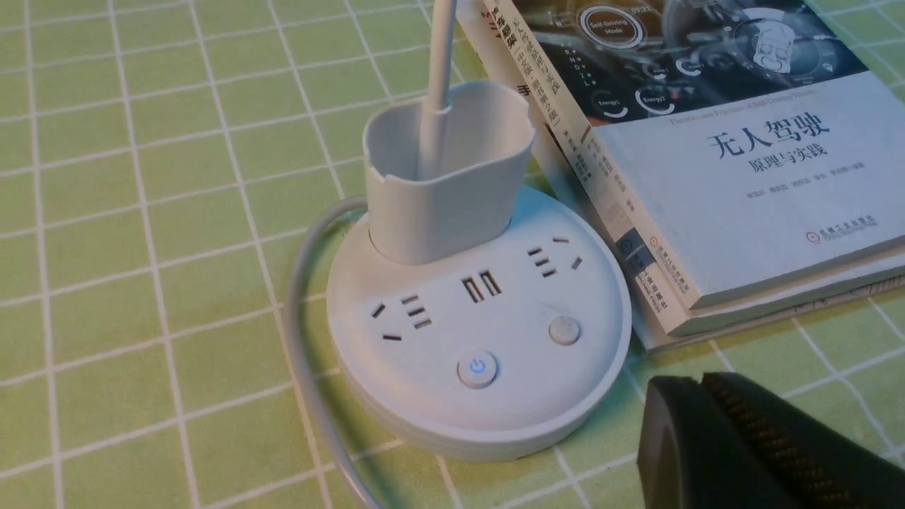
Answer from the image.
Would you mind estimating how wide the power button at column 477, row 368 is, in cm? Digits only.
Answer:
1.6
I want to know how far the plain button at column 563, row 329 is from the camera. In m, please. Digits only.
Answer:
0.272
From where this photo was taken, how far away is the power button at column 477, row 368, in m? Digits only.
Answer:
0.259
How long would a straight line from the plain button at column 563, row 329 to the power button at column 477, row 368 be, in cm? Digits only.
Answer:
4.2
